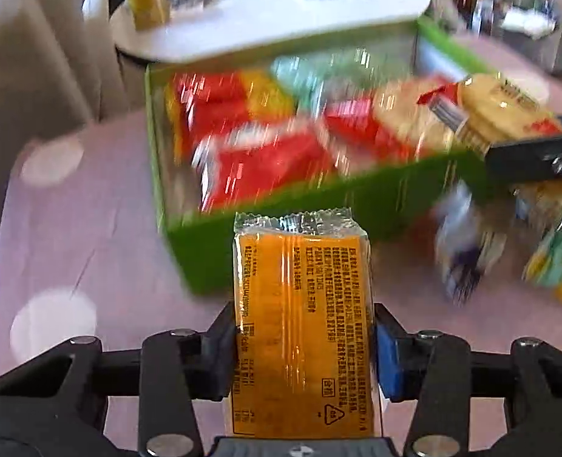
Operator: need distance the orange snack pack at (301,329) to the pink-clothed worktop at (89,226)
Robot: About 28 centimeters apart.
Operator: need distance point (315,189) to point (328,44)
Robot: About 21 centimeters apart.
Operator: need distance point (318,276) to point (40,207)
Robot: About 33 centimeters apart.
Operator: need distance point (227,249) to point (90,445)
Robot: About 22 centimeters apart.
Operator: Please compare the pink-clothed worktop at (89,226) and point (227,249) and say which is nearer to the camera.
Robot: Point (227,249) is nearer.
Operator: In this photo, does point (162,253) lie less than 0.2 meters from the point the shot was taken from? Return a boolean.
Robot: False
